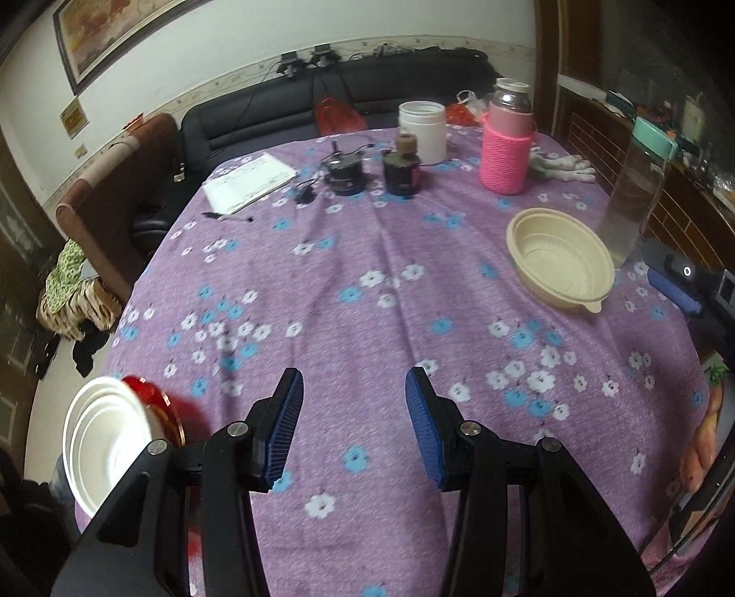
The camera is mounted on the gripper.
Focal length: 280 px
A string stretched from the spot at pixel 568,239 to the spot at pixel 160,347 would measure 55.8 cm.
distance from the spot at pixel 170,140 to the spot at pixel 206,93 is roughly 36.4 cm
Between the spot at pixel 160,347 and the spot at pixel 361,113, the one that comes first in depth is the spot at pixel 160,347.
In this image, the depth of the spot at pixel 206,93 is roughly 120.4 cm.
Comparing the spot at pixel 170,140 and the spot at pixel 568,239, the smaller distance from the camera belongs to the spot at pixel 568,239.
